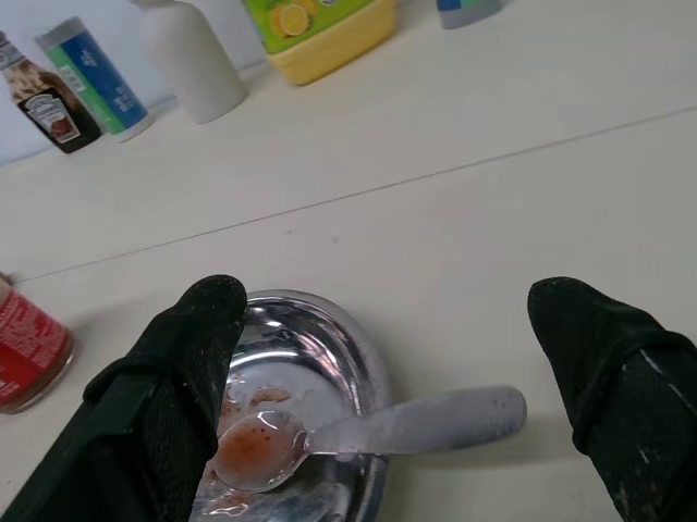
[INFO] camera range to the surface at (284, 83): 49 cm.
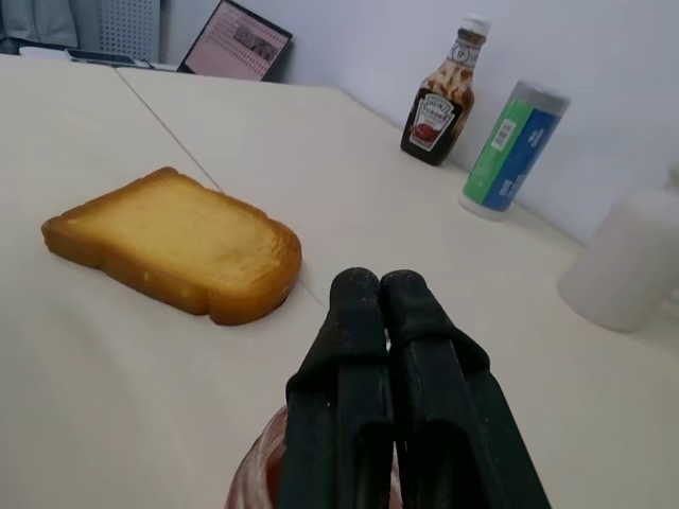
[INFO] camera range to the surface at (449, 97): 53 cm.
